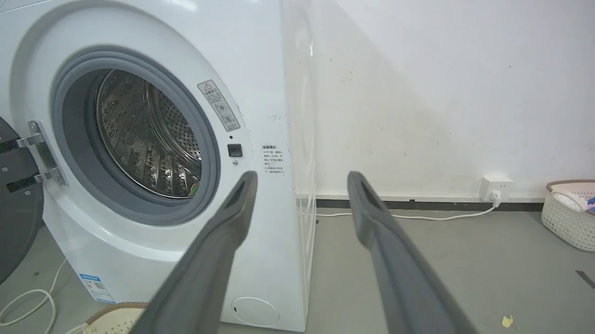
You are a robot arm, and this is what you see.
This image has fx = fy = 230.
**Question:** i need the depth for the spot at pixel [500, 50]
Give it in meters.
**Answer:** 0.676 meters.

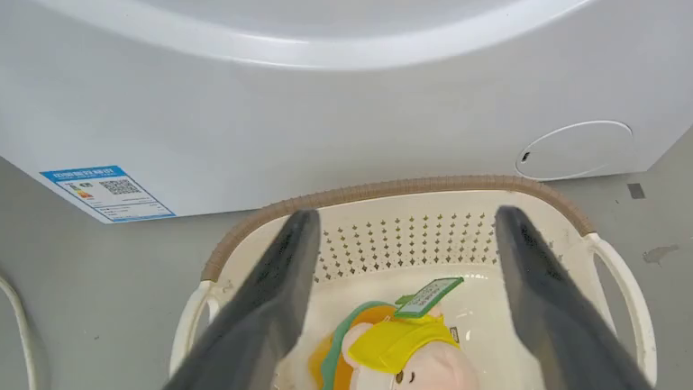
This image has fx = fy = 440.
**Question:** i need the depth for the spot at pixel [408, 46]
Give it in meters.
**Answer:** 0.298 meters.

